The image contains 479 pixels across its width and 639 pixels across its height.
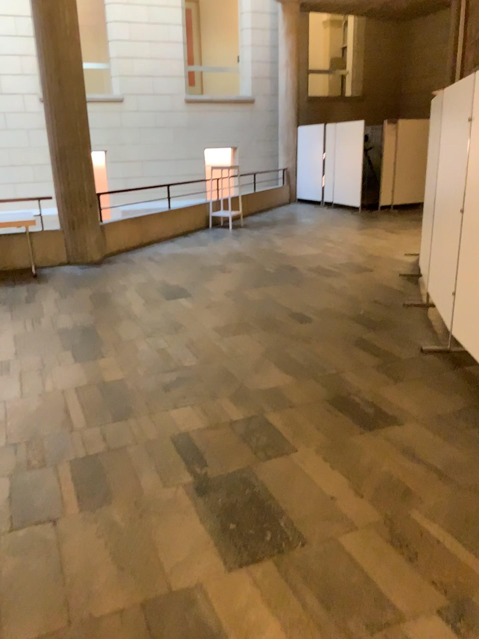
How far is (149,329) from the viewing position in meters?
4.60

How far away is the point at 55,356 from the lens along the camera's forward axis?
412 centimetres

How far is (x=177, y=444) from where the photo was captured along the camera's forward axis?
9.30 feet

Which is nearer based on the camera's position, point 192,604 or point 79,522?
point 192,604

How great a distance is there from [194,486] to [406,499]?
96cm

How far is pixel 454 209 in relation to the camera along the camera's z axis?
419 centimetres

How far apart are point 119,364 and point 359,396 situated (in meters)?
1.76

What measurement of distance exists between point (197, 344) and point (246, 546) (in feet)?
7.56

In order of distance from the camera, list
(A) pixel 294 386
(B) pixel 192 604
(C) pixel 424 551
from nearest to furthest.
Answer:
(B) pixel 192 604, (C) pixel 424 551, (A) pixel 294 386

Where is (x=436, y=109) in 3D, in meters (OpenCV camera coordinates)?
(1.67, -1.71, 4.49)

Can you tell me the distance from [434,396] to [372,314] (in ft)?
5.51

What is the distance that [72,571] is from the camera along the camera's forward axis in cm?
202

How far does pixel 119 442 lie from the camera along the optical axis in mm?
2910

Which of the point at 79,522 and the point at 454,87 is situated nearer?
the point at 79,522

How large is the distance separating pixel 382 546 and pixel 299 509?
0.38 m

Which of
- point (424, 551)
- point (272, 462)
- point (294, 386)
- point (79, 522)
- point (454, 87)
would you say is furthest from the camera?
point (454, 87)

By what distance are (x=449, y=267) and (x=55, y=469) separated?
3.35 meters

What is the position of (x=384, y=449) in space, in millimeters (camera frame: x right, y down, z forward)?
(759, 712, 2771)

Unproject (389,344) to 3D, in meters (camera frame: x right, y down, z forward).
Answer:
(1.20, 0.25, 4.22)

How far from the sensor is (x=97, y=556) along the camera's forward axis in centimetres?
209

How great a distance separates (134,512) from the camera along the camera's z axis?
234 centimetres

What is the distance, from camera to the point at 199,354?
4.10 meters
